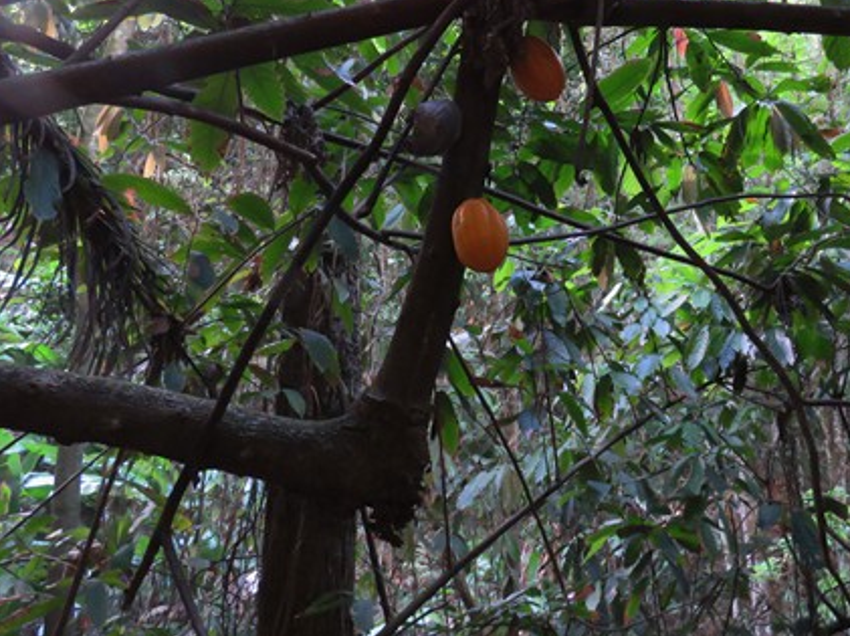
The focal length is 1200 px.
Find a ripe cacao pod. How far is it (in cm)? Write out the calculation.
Pixel: (479, 235)
Endpoints: (471, 198), (489, 271)
Span in pixels = √((489 − 471)² + (271 − 198)²) = 75 px
Real span ≈ 13.2 cm
Distance = focal length × real span ÷ span in pixels = 1200 × 13.2 ÷ 75 = 211.2 cm
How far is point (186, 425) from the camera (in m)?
2.244
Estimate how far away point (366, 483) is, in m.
2.297
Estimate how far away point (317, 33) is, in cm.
202.9
